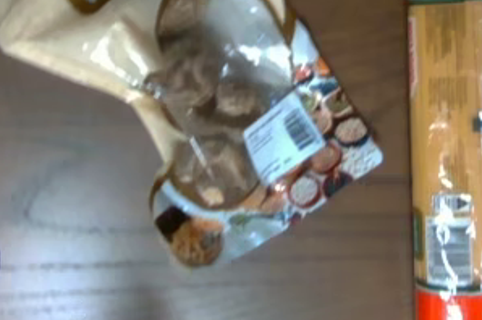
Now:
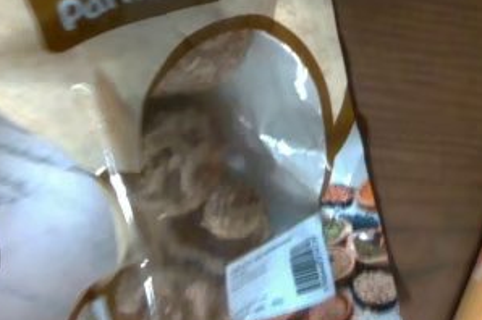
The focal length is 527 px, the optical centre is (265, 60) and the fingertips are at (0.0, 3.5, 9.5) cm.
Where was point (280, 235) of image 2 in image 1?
[273, 108]
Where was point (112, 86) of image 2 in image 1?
[133, 23]
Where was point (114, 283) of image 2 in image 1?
[171, 166]
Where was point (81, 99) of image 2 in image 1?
[117, 34]
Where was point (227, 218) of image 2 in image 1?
[233, 97]
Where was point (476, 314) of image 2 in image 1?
[420, 119]
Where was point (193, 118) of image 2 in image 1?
[189, 41]
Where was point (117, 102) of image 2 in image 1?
[139, 32]
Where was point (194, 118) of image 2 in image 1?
[190, 41]
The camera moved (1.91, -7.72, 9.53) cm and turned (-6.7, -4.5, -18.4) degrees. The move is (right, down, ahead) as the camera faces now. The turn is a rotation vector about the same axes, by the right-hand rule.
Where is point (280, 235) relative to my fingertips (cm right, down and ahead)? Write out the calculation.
Same point in image 1: (273, 108)
Lens distortion: small
Without the rotation = (273, 108) rotated by (6.7, 4.5, 18.4) degrees = (308, 54)
Parallax in y = 54 - 235 = -181 px
Pixels from centre = 54 - 60 = -6 px
Depth = (focal length × move down - pixels from centre × move ahead) / parallax = (527 × (-7.72) - (-6) × 9.53) / (-181) = (-4068.44 - (-57.18)) / (-181) = -4011.26 / (-181) = 22.2 cm
Right of the camera = (x - centre x) × depth / focal length = (280 - 265) × 22.2 / 527 = 0.6 cm
Down from the camera = (y - centre y) × depth / focal length = (235 - 60) × 22.2 / 527 = 7.4 cm
From the fingertips = (right, down, depth) - fingertips = (0.6, 7.4, 22.2) - (0.0, 3.5, 9.5) = (0.6, 3.9, 12.7) cm
Between the fingers? no
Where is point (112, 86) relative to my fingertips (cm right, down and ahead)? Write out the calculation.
Same point in image 1: (133, 23)
Lens distortion: small
Without the rotation = (133, 23) rotated by (6.7, 4.5, 18.4) degrees = (202, -71)
Parallax in y = -71 - 86 = -157 px
Pixels from centre = -71 - 60 = -131 px
Depth = (focal length × move down - pixels from centre × move ahead) / parallax = (527 × (-7.72) - (-131) × 9.53) / (-157) = (-4068.44 - (-1248.43)) / (-157) = -2820.01 / (-157) = 18.0 cm
Right of the camera = (x - centre x) × depth / focal length = (112 - 265) × 18.0 / 527 = -5.2 cm
Down from the camera = (y - centre y) × depth / focal length = (86 - 60) × 18.0 / 527 = 0.9 cm
From the fingertips = (right, down, depth) - fingertips = (-5.2, 0.9, 18.0) - (0.0, 3.5, 9.5) = (-5.2, -2.6, 8.5) cm
Between the fingers? no
